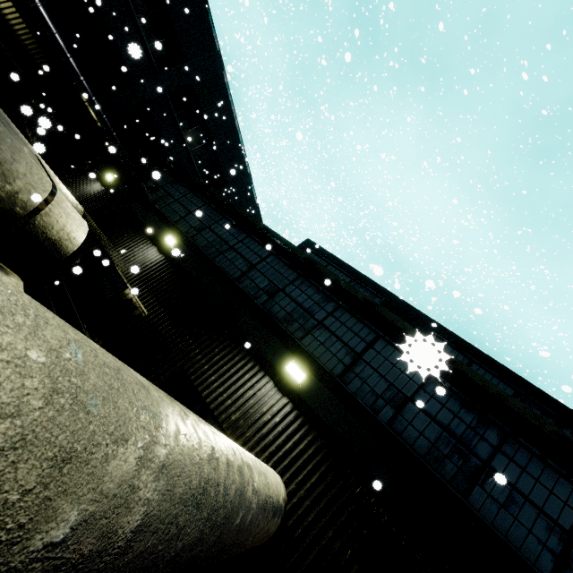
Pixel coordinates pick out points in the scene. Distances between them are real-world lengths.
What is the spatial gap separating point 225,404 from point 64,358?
537 cm

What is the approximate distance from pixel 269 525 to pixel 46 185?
25.4 ft

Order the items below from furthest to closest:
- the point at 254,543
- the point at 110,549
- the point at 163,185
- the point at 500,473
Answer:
1. the point at 163,185
2. the point at 500,473
3. the point at 254,543
4. the point at 110,549

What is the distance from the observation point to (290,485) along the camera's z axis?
15.8 feet

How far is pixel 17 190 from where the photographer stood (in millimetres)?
5676

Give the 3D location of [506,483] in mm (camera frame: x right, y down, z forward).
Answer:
(3515, 3157, 4582)

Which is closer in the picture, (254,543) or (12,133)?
(254,543)

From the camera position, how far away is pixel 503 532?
4250mm

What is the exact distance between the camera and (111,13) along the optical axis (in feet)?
45.0

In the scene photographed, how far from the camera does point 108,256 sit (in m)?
9.32

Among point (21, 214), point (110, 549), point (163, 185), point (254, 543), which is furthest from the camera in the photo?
point (163, 185)

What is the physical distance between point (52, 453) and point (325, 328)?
6.17 metres

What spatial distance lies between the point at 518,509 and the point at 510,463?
2.06ft

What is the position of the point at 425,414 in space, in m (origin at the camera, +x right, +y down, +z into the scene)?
(2.60, 2.40, 5.34)

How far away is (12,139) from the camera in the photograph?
5.73 meters

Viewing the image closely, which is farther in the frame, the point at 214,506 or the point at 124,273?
the point at 124,273

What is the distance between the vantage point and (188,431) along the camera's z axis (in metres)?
1.69

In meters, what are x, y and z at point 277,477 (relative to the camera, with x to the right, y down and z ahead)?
(-0.15, 3.00, 4.50)

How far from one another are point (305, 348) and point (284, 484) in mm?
2544

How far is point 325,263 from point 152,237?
6620mm

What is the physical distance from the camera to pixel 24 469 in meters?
0.73

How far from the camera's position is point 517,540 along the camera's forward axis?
13.7ft

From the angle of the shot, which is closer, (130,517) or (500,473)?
(130,517)
